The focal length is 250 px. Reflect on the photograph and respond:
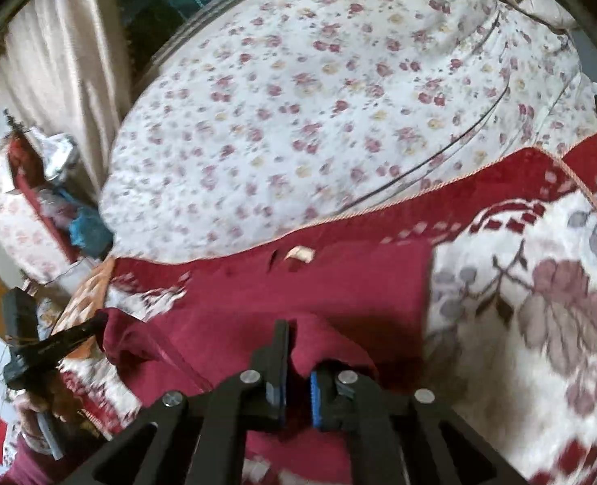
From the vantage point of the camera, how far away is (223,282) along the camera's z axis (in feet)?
1.304

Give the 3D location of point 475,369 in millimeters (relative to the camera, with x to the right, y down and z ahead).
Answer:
(149, 101, 148)

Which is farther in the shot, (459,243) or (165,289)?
(165,289)

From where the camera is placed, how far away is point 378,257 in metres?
0.277

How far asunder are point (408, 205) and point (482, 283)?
0.679 feet

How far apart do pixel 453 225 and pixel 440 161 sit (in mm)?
123

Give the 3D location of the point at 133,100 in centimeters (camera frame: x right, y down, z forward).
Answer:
(-64.1, -58.2, 70.6)

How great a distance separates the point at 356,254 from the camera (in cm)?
30.8

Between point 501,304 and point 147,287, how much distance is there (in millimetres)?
786

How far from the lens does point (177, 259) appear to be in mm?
664

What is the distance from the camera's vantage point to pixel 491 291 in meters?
0.191

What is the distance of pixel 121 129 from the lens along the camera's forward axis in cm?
61.8

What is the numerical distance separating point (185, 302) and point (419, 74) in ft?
1.952

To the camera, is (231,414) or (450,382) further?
(450,382)

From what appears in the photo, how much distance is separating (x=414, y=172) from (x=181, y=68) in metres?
0.599

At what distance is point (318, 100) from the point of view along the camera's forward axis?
0.425m

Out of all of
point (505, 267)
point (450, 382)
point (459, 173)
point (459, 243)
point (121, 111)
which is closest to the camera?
point (450, 382)

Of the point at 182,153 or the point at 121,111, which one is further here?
the point at 121,111

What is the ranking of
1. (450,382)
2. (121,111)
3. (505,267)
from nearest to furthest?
(450,382), (505,267), (121,111)

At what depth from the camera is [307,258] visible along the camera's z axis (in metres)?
0.376

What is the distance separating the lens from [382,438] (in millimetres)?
46

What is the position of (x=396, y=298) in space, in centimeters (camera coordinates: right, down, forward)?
(9.7, 5.3, 22.6)

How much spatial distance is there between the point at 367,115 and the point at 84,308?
2.949 ft
